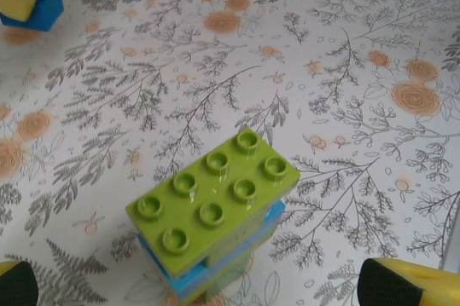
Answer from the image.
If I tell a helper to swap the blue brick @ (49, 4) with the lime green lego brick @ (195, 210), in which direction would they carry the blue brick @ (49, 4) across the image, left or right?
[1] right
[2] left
1

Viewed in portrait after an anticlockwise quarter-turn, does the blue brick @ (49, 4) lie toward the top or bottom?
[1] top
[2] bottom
2

